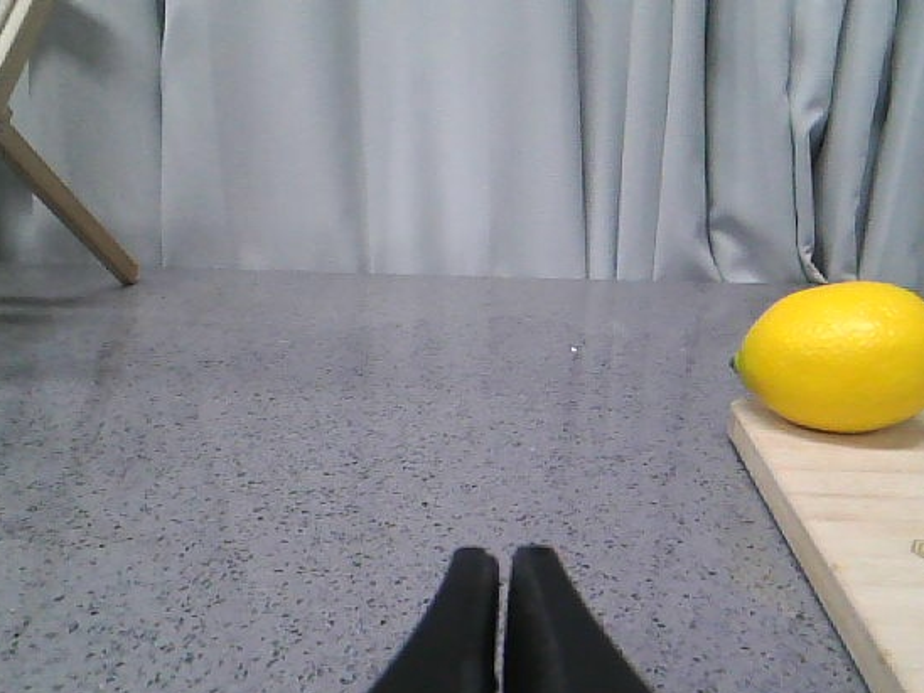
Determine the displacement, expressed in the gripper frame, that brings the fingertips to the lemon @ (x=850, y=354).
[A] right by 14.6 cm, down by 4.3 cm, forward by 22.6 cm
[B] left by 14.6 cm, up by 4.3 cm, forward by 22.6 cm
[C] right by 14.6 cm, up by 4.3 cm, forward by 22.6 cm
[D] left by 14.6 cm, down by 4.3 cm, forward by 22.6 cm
A
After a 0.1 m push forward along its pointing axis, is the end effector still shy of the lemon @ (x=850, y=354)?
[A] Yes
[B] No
A
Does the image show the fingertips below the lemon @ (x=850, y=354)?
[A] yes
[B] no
A
